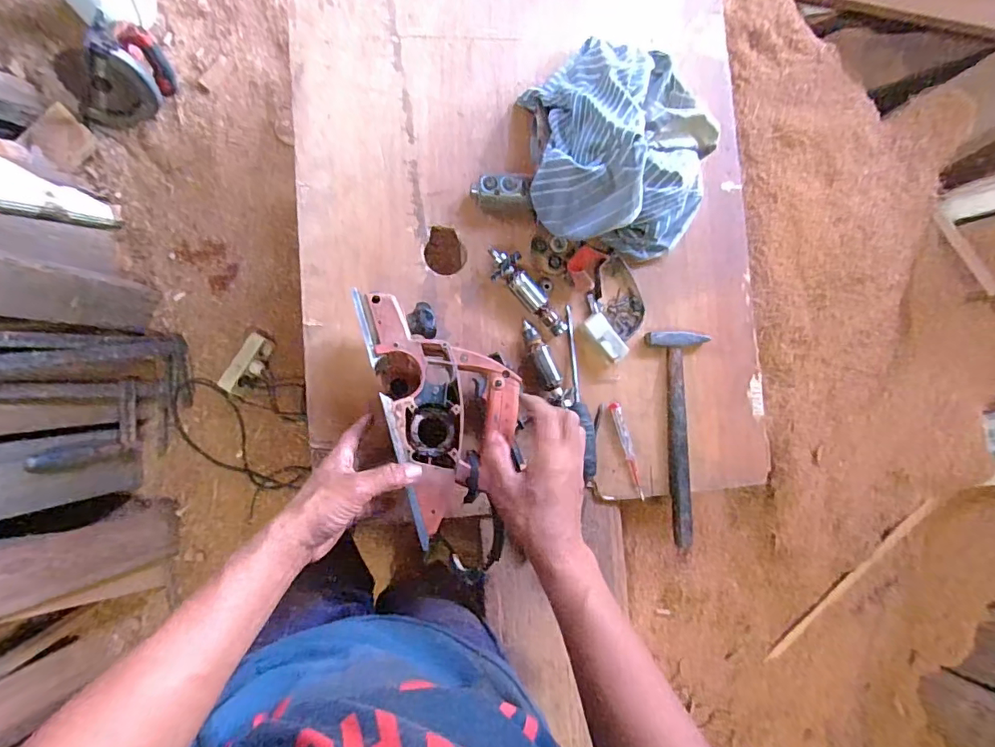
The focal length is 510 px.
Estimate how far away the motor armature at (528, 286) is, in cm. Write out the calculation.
Edges: (491, 248), (556, 336)
True size: about 14.5 cm
Size in the image = sqrt((556 - 491)^2 + (336 - 248)^2) = 109 px
Depth = focal length * true size / size in the image = 510 * 14.5 / 109 = 67.8 cm
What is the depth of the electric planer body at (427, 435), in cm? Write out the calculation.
Edges: (354, 290), (426, 551)
True size: about 31.1 cm
Size in the image = sqrt((426 - 354)^2 + (551 - 290)^2) = 271 px
Depth = focal length * true size / size in the image = 510 * 31.1 / 271 = 58.5 cm
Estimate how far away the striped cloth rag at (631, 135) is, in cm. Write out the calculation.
Edges: (626, 44), (626, 258)
True size: about 27.6 cm
Size in the image = 258 - 44 = 214 px
Depth = focal length * true size / size in the image = 510 * 27.6 / 214 = 65.8 cm
